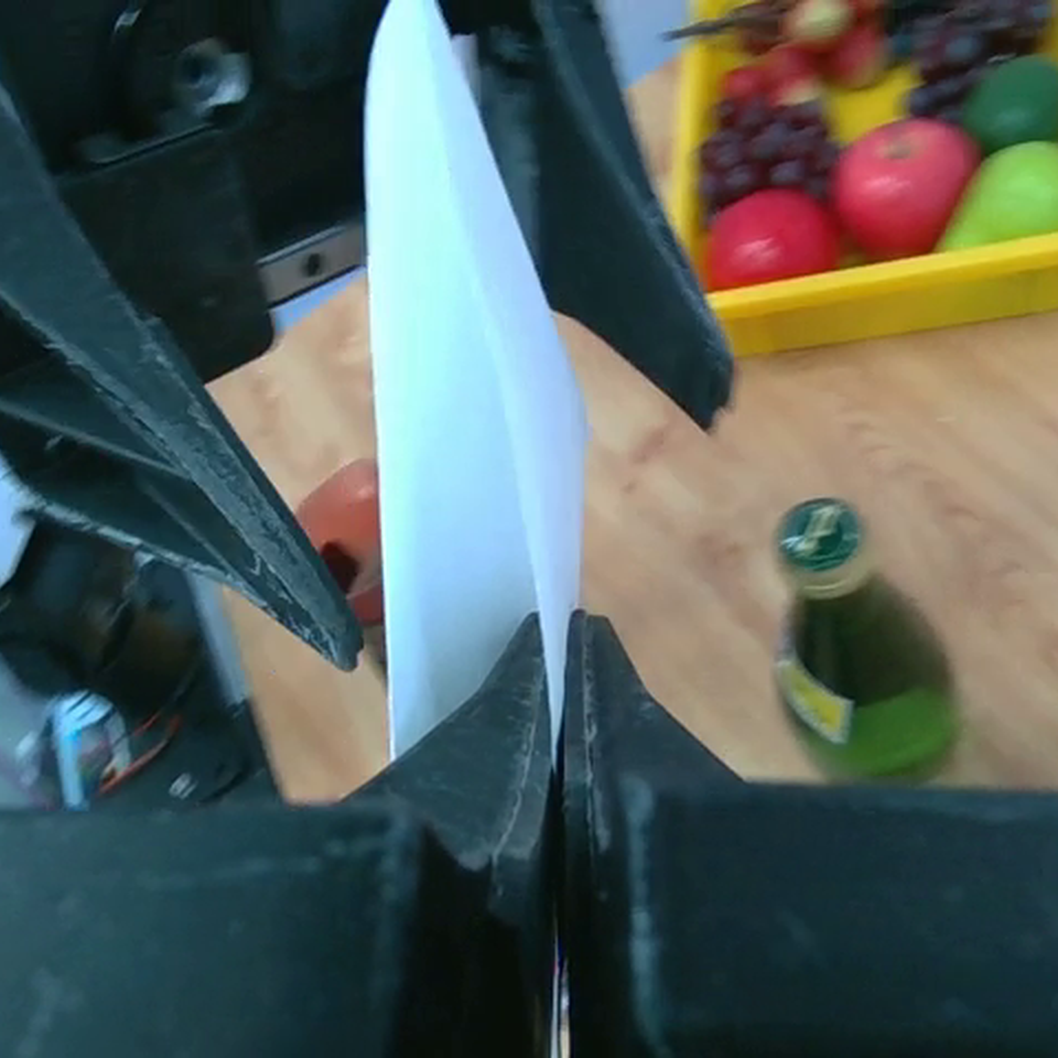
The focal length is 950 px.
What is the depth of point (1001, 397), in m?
0.493
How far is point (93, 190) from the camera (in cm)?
16.2
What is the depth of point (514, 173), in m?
0.200
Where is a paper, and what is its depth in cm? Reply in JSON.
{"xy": [481, 419], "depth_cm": 12.3}
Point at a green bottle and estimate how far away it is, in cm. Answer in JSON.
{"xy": [865, 673], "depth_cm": 31.4}
